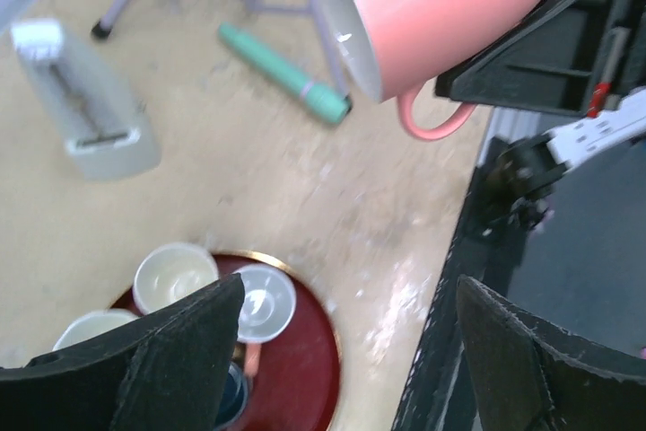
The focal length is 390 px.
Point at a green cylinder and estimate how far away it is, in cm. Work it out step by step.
Location: (320, 98)
Edge pixels: (219, 28), (345, 116)
Apparent span = sqrt((345 - 219)^2 + (116 - 28)^2) = 154 px
Real span: about 23.8 cm
Distance from the camera = focal length * real span / apparent span = 390 * 23.8 / 154 = 60.3 cm
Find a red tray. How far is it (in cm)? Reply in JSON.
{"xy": [296, 382], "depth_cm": 49.8}
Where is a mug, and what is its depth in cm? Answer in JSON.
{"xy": [405, 39], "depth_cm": 17.1}
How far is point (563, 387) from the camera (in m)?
0.07
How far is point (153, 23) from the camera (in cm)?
58.2
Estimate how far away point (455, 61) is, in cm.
19.6
